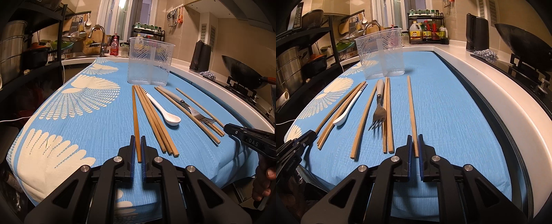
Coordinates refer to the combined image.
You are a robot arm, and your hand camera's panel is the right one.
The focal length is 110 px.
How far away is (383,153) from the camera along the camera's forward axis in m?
0.119

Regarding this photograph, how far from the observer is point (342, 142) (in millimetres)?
130

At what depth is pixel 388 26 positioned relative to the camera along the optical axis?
3.374 ft

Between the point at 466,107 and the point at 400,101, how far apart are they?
0.124 m

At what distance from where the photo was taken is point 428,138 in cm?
13.3

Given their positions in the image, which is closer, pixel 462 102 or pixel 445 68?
pixel 462 102

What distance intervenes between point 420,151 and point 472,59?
1.157ft

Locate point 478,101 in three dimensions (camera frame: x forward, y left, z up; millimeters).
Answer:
(180, -126, 23)

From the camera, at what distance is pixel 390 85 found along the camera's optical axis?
0.869 ft

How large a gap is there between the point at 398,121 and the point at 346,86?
0.886 ft

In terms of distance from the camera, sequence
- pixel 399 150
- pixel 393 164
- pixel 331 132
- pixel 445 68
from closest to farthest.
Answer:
1. pixel 393 164
2. pixel 399 150
3. pixel 331 132
4. pixel 445 68

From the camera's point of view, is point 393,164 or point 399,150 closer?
point 393,164

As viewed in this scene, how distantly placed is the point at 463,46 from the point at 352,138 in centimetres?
99.4

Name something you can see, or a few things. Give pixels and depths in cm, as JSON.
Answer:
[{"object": "lone chopstick", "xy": [364, 118], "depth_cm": 16.2}]

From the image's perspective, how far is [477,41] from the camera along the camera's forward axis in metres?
0.412

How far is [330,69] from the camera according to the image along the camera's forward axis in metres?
0.612

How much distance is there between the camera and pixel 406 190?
0.085 meters

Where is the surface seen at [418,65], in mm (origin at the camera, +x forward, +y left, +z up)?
(396, -19, 191)
